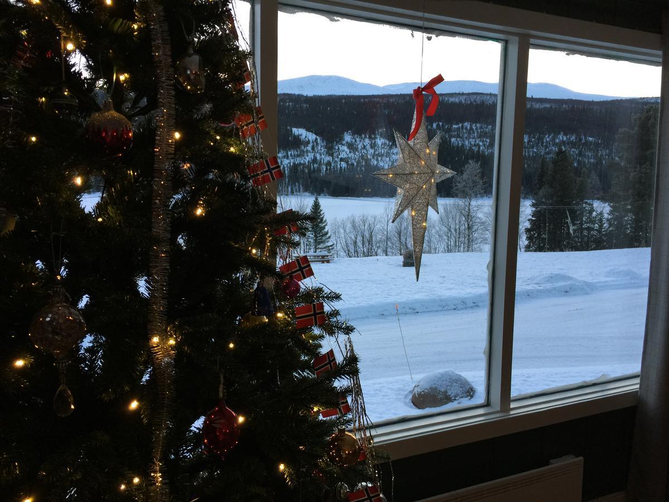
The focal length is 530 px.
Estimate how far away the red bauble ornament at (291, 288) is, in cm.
111.8
